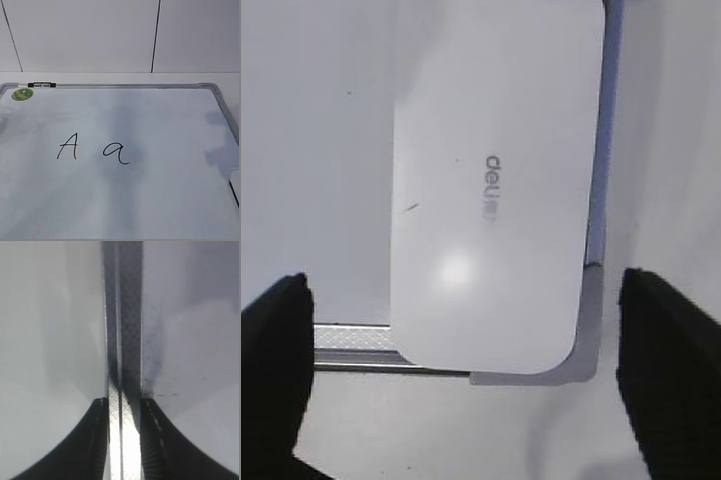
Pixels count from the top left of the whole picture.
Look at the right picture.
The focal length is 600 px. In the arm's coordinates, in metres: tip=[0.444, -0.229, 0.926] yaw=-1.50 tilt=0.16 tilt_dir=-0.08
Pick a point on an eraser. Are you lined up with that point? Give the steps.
Eraser: pixel (494, 165)
Where the gripper would land: (455, 213)
Offset right in the image: about 0.012 m
Offset up in the image: about 0.015 m
Image right, in the arm's axes = (cos(yaw), sin(yaw)) = (cos(-1.50), sin(-1.50)) = (0.071, -0.997)
Image up, in the arm's axes = (-sin(yaw), cos(yaw)) = (0.997, 0.071)
Move = offset right * image right + offset up * image up = 0.012 * (0.071, -0.997) + 0.015 * (0.997, 0.071) = (0.016, -0.011) m
Goal = tip + move = (0.444, -0.229) + (0.016, -0.011) = (0.460, -0.240) m
Distance to move = sqrt(0.016^2 + (-0.011)^2) = 0.019 m
Lined up (within 0.02 m)? 0.019 < 0.02, so yes
